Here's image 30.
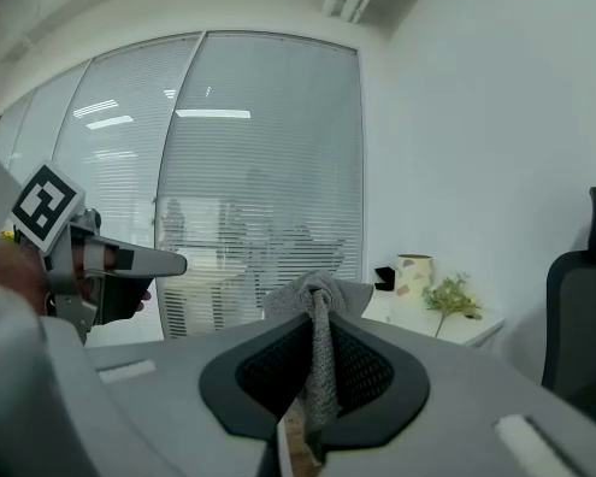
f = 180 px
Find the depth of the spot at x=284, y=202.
886 millimetres from the camera.
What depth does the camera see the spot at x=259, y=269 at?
The spot at x=259, y=269 sits about 894 millimetres away.
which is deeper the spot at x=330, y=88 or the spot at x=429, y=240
The more distant is the spot at x=330, y=88.
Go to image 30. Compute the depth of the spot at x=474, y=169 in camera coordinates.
Its depth is about 467 millimetres.
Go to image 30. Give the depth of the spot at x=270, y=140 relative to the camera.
About 857 millimetres from the camera.
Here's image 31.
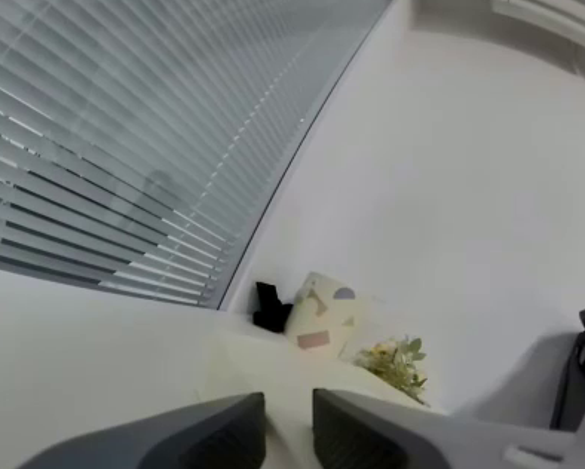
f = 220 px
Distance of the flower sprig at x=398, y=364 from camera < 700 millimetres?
yes
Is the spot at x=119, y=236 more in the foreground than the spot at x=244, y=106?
yes
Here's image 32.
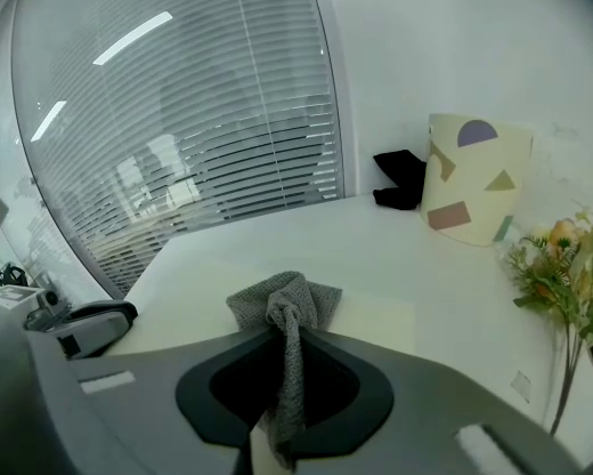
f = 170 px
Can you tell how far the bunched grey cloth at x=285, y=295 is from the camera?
Depth: 112 millimetres.
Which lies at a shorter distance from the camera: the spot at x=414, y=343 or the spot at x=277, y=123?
The spot at x=414, y=343, by the look of it.
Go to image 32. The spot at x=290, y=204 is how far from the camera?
The depth is 460 millimetres.
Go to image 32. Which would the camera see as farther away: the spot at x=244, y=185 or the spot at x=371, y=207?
The farther one is the spot at x=244, y=185.
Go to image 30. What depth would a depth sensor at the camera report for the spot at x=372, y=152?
Around 875 millimetres.
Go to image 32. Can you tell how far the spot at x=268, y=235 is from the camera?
Maybe 339 millimetres.
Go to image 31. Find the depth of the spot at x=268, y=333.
Close to 474 millimetres.
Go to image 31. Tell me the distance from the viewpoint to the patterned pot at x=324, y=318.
I'd say 494 millimetres.
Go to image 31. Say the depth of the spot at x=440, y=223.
It's roughly 642 millimetres from the lens.
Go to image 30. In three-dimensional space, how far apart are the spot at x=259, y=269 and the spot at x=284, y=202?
Around 348 millimetres, point to point.
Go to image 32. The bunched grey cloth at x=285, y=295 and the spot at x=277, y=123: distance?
That's roughly 381 millimetres.
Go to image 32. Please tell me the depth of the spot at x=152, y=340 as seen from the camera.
About 168 millimetres.
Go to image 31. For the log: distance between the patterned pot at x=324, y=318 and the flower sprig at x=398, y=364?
206 millimetres
